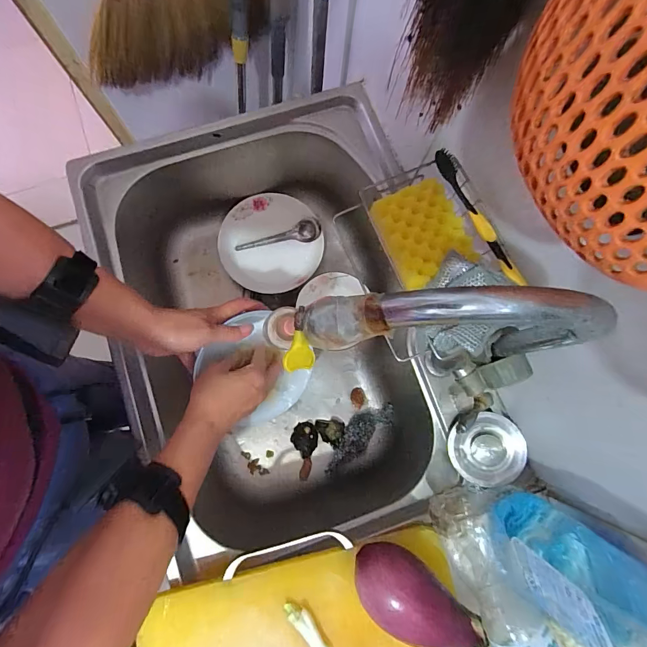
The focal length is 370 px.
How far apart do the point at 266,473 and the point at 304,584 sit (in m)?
0.219

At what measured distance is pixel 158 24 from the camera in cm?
71.7

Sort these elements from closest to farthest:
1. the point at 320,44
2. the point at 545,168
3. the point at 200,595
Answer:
1. the point at 545,168
2. the point at 200,595
3. the point at 320,44

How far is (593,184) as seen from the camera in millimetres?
137

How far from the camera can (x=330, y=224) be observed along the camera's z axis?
2.122ft

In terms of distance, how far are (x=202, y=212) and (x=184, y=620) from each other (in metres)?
0.564

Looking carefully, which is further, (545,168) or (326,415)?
(326,415)

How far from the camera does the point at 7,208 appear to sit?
29.3 centimetres

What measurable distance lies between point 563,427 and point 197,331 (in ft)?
1.233

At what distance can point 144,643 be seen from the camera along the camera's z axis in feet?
1.237

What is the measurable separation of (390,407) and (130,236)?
1.719 feet

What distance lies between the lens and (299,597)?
15.45 inches

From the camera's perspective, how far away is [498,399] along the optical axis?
46.0cm

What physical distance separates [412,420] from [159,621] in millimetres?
406

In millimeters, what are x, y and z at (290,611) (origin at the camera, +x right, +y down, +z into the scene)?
(-33, 288, 383)

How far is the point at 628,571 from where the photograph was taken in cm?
31.0

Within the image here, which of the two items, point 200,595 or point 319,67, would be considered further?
point 319,67

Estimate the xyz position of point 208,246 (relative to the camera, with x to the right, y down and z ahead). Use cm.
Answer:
(-20.6, -13.9, 65.6)

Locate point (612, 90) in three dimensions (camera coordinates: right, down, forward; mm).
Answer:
(91, -74, 119)

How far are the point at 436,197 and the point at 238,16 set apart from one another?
62.9cm

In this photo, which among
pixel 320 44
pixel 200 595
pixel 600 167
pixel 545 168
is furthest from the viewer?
pixel 320 44

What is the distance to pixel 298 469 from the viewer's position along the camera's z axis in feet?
1.985

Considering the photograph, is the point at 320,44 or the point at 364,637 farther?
the point at 320,44
